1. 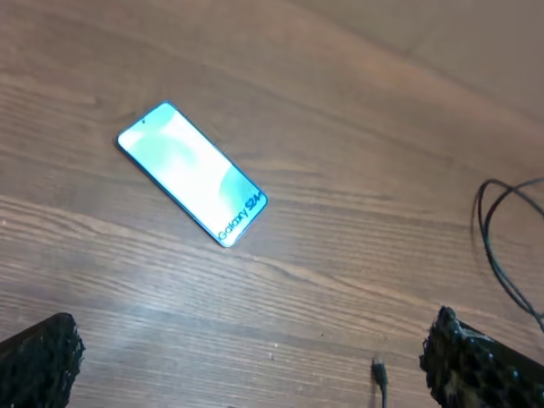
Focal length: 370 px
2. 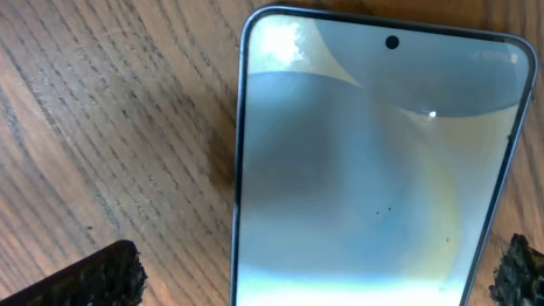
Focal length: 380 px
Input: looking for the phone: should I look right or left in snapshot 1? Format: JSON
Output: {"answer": "left"}
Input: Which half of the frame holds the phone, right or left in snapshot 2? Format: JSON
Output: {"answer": "right"}
